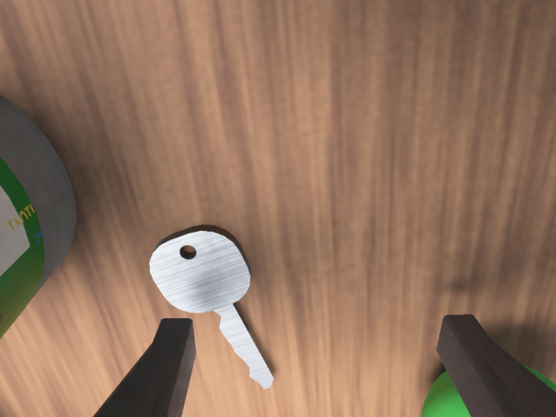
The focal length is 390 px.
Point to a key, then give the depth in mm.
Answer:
(211, 286), 96 mm

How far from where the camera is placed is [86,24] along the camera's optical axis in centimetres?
7.3

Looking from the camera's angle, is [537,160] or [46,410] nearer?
[537,160]

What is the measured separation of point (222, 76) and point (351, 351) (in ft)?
0.271

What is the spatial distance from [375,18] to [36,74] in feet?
0.218

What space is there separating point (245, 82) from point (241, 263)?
0.136 feet

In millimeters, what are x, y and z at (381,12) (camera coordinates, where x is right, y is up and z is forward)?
(20, 37, 74)

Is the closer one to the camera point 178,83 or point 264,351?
point 178,83

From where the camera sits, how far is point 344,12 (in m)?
0.074

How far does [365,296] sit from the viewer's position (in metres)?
0.104

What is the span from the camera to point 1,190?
6.6 cm

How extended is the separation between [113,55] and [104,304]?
0.203ft

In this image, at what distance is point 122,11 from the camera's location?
0.072 m

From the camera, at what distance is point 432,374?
11.8cm

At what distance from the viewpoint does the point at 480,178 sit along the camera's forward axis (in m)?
0.090

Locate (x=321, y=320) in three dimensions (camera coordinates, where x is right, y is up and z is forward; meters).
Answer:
(0.012, -0.031, 0.107)

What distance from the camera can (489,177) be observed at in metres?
0.090
